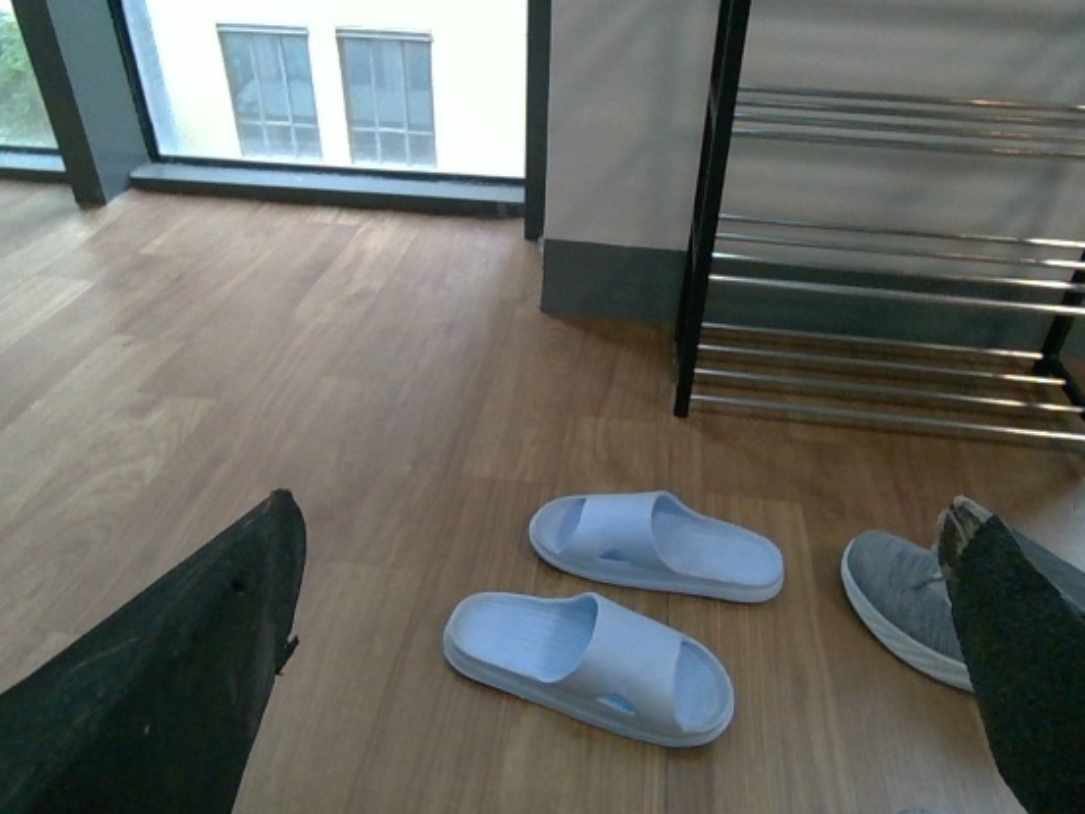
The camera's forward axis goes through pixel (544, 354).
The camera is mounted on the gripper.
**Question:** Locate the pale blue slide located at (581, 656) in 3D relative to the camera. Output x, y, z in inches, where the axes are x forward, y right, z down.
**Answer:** (23.4, 1.1, 9.0)

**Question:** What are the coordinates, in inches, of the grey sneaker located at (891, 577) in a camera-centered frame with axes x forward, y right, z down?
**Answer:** (26.8, 11.9, 7.7)

